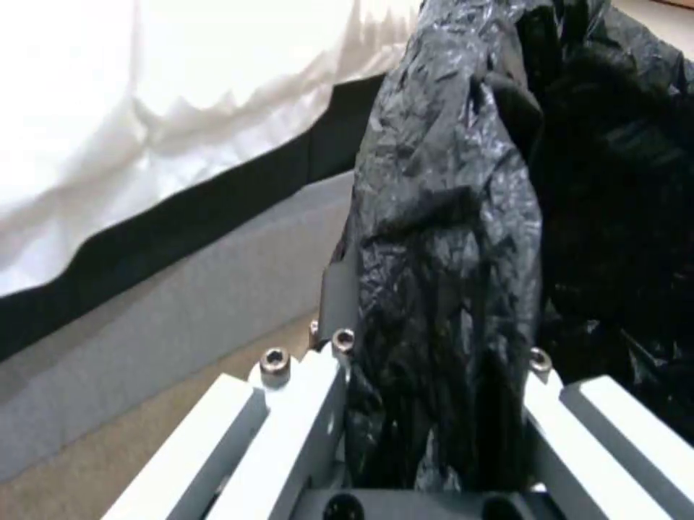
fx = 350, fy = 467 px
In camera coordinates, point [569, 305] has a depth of 0.20 metres.
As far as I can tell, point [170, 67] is 0.26 metres from the camera.
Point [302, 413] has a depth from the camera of 0.08 metres.
